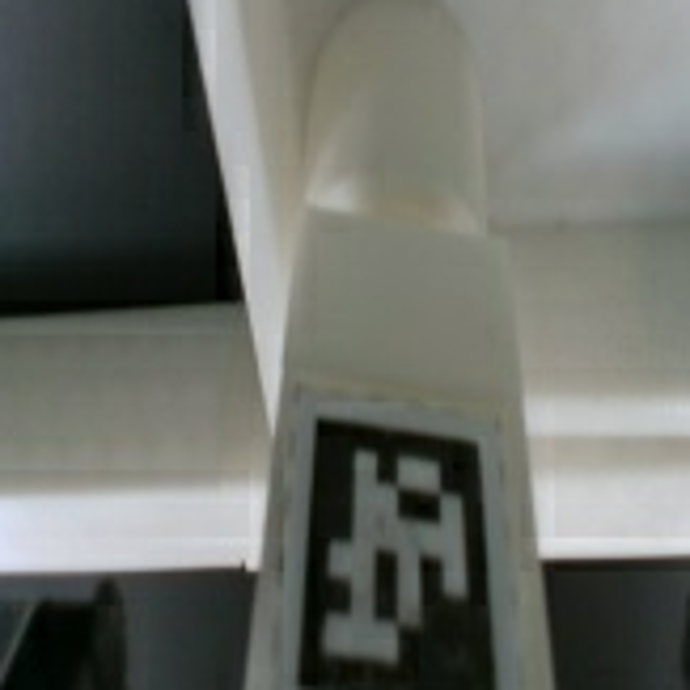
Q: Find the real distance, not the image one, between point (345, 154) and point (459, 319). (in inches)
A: 1.2
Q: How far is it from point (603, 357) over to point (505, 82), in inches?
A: 1.4
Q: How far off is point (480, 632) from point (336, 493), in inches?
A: 0.7
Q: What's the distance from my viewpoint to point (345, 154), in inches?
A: 4.4
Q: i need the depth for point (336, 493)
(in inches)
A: 3.1
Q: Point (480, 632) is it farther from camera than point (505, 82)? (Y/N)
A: N
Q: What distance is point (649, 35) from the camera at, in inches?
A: 4.7
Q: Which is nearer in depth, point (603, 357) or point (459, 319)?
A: point (459, 319)
